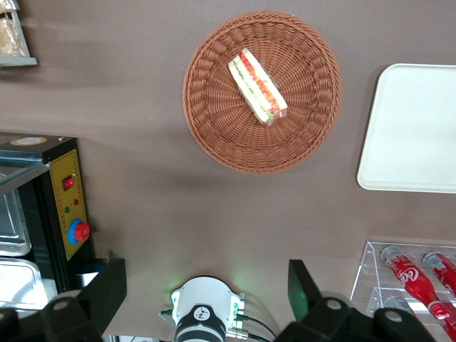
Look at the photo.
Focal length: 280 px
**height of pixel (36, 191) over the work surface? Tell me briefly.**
Its height is 13.5 centimetres.

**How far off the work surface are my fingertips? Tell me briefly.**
The drop is 45.4 centimetres.

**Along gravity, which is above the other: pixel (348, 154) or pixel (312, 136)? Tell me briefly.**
Pixel (312, 136) is higher.

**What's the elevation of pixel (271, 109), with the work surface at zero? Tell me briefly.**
It's 13.0 centimetres up.

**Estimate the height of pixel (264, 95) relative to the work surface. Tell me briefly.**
It's 10.9 centimetres up.

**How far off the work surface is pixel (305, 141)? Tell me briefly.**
It's 3.7 centimetres up.

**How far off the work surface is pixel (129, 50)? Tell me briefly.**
It's 0.0 centimetres up.

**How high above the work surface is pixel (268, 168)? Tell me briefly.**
It's 5.4 centimetres up.

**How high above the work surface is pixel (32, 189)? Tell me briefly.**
It's 13.7 centimetres up.

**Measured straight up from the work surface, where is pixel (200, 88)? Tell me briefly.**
It's 2.8 centimetres up.

